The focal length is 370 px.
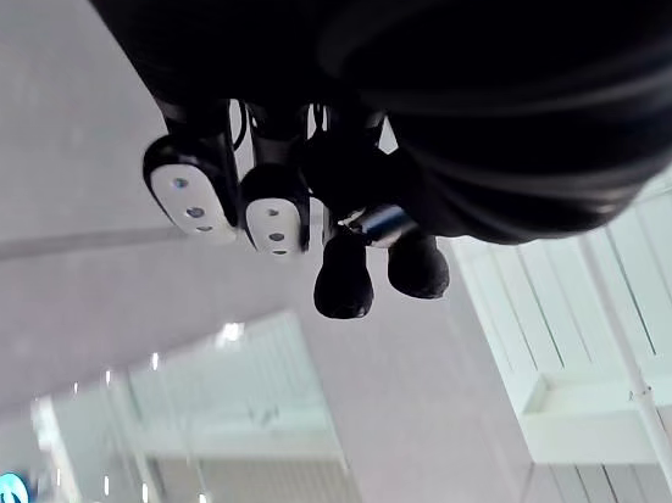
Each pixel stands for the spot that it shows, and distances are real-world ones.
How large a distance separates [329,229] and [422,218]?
45mm

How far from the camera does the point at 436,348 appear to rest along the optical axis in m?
0.984

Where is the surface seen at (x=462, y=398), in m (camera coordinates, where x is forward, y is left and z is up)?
(1.014, -0.357, -0.415)

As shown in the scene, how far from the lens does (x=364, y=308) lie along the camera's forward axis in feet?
0.397

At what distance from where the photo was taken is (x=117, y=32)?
0.063 meters

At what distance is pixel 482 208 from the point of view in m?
0.070

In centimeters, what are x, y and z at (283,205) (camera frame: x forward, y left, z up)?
(9.9, 1.4, 1.2)

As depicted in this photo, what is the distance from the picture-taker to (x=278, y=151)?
0.353ft

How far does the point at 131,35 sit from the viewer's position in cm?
6.3

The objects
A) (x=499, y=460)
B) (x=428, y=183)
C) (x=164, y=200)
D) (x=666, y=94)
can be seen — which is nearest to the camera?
(x=666, y=94)

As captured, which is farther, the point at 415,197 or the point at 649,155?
the point at 415,197

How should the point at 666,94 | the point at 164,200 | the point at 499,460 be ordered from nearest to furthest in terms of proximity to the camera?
the point at 666,94 < the point at 164,200 < the point at 499,460

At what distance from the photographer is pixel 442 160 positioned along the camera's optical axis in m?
0.064

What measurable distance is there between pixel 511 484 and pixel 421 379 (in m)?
0.546

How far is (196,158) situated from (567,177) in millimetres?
76

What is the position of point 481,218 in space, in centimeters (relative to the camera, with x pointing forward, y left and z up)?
(7.3, -2.9, 0.6)

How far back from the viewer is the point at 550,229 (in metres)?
0.071

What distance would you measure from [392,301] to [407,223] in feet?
2.687

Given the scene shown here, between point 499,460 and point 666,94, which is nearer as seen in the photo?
point 666,94

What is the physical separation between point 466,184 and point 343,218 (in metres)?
0.043

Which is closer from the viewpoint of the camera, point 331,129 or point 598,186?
point 598,186

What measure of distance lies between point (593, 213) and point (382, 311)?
0.812 meters

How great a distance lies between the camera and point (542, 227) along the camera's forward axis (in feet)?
0.231
